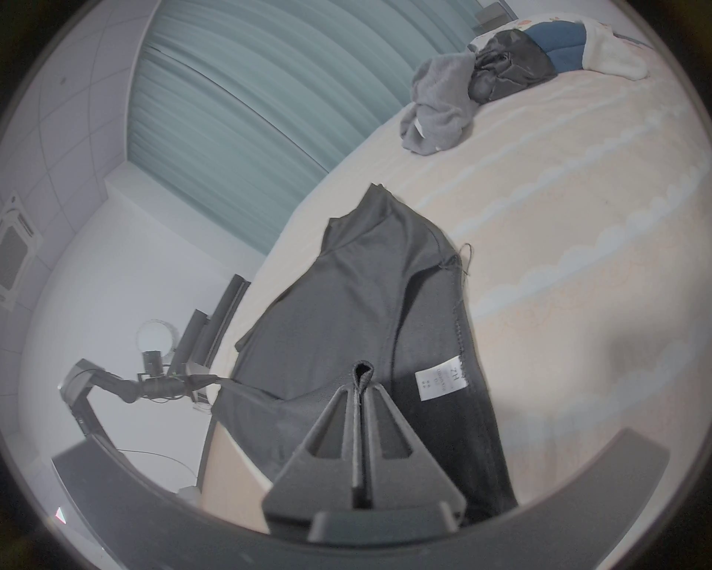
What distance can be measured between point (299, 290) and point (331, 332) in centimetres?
16.6

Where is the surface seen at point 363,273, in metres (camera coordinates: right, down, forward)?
(0.010, -0.014, 0.223)

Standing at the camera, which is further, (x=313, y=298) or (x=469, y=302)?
(x=313, y=298)

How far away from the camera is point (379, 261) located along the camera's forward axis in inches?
8.34

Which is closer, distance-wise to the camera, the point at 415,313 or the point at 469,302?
the point at 469,302

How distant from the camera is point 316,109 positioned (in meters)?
1.067

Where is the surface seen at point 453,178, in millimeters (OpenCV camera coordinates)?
(117, -127, 196)

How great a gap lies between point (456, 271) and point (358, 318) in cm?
10.3

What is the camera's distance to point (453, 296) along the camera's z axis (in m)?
0.127

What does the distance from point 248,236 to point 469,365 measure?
2.842 m

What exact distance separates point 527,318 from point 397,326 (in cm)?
9.1

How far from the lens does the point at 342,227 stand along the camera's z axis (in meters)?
0.307

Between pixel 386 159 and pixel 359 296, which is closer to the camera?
pixel 359 296

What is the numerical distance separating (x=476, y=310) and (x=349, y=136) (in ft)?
5.168

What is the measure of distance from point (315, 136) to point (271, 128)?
0.384 meters

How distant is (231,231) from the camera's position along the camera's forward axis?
2.241 meters

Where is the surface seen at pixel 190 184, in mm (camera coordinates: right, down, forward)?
(-1901, -1160, 1635)

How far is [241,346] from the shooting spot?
1.574 feet

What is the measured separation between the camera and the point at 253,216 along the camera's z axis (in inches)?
81.12

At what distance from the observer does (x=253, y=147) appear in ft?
4.415

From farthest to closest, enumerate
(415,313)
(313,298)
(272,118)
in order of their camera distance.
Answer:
1. (272,118)
2. (313,298)
3. (415,313)

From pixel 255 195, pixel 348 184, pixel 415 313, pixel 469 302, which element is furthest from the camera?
pixel 255 195

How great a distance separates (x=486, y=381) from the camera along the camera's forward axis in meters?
0.087
